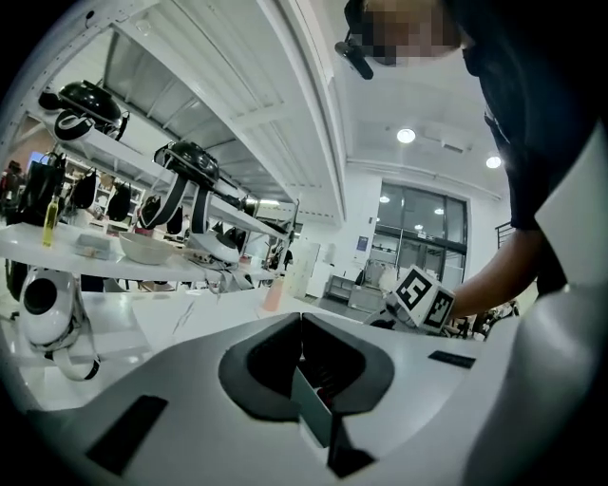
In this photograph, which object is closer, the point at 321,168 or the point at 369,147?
the point at 321,168

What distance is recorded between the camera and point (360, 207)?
4.441 metres

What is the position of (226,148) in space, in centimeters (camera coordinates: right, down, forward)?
(-51.9, -66.2, 81.4)

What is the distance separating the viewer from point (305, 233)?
4.879m

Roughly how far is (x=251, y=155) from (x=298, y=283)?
3.798 metres

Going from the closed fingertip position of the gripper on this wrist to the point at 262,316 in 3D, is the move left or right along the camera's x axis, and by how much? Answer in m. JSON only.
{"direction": "left", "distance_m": 0.145}

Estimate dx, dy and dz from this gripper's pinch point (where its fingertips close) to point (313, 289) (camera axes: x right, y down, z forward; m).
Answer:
(0.332, 1.236, 3.936)

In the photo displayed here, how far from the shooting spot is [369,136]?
3.515 m

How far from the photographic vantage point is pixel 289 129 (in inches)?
64.78

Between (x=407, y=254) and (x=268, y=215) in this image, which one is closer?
(x=407, y=254)

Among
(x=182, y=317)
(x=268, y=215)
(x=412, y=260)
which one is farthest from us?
(x=268, y=215)

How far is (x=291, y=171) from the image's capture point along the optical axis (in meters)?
2.727

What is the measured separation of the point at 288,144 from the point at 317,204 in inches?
84.95

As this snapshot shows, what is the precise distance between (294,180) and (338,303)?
3467 mm

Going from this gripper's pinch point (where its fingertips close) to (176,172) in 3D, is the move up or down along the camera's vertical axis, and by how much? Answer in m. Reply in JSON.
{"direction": "up", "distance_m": 0.357}

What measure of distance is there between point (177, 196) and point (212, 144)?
61.7 cm

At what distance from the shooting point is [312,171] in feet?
7.616

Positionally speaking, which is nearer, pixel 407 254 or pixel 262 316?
pixel 262 316

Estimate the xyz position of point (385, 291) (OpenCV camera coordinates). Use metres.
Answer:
(2.323, 1.328, 3.597)

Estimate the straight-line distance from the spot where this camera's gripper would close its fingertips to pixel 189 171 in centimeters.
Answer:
71.1

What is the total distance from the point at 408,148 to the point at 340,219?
3.146 metres

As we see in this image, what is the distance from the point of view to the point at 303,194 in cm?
354.7

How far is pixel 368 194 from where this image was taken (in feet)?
14.534

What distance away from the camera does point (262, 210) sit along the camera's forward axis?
5.440 metres

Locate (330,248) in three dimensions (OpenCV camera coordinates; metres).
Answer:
(0.869, 0.113, 4.421)

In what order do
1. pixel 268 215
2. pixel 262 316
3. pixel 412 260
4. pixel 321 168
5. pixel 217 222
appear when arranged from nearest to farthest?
pixel 262 316 < pixel 217 222 < pixel 321 168 < pixel 412 260 < pixel 268 215

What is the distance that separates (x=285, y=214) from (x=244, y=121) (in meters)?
3.774
